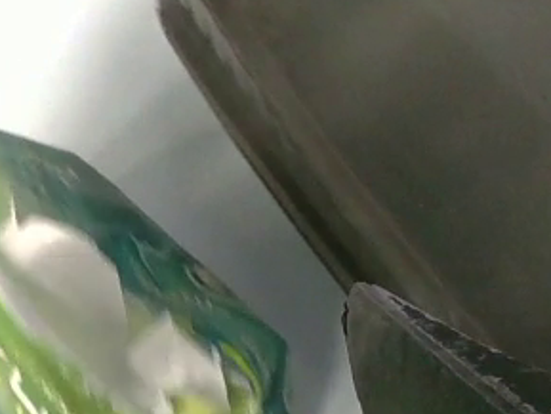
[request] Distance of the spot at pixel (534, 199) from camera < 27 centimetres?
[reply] Nope
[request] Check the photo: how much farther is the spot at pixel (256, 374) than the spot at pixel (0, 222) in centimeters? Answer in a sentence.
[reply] The difference in camera distance, the spot at pixel (256, 374) minus the spot at pixel (0, 222), is 9.1 centimetres.
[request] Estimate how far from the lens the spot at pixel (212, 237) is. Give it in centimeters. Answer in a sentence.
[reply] The camera's distance to the spot at pixel (212, 237) comes out to 40.3 centimetres.
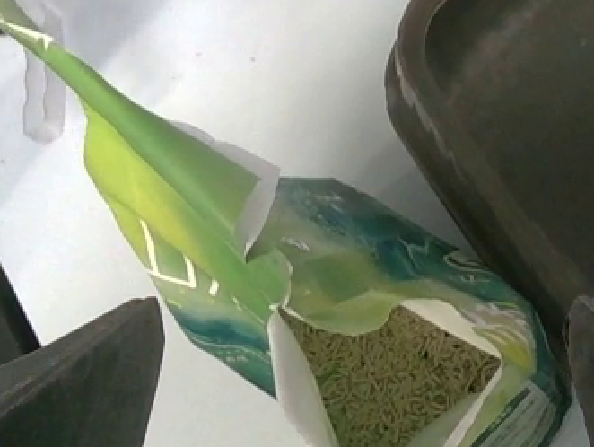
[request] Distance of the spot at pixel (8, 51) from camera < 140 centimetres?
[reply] Yep
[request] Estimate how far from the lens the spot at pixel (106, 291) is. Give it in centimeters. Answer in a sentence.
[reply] The camera's distance to the spot at pixel (106, 291) comes out to 56.2 centimetres.
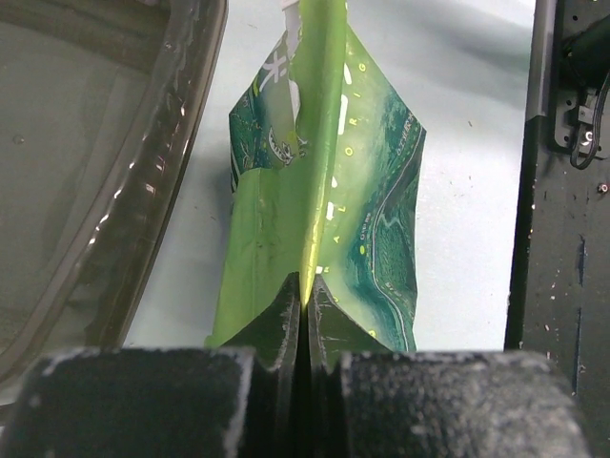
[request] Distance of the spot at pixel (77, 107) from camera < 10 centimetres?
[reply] Nope
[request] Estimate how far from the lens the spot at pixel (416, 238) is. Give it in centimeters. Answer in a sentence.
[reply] The camera's distance to the spot at pixel (416, 238) comes out to 34.5 centimetres.
